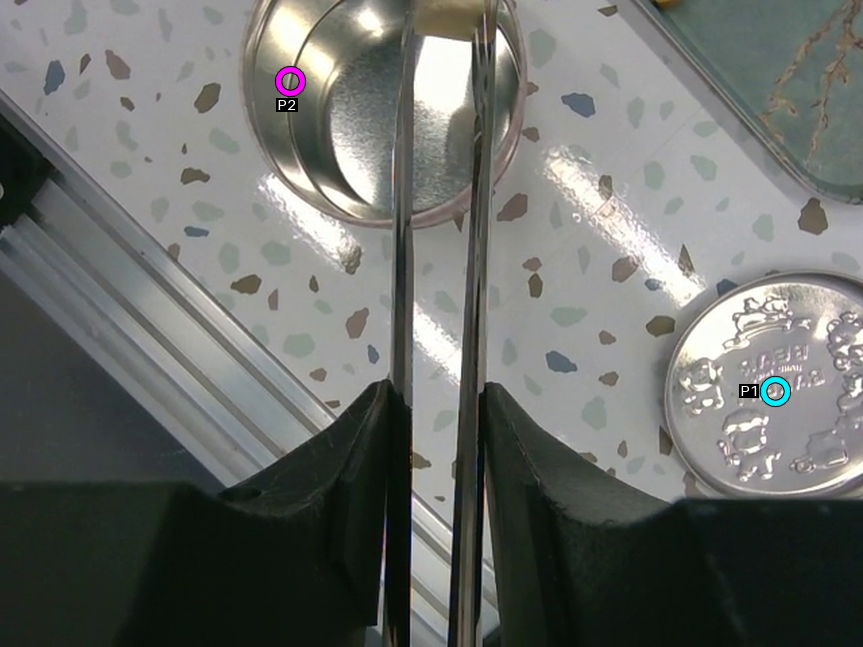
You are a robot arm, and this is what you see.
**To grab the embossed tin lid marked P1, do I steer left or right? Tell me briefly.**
Confirmed: right.

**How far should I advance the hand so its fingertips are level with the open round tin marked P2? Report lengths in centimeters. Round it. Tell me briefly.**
About 22 cm along the axis.

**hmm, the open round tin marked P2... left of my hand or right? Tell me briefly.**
Looks like left.

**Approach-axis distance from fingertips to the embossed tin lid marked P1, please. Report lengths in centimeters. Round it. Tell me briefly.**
8 cm more.

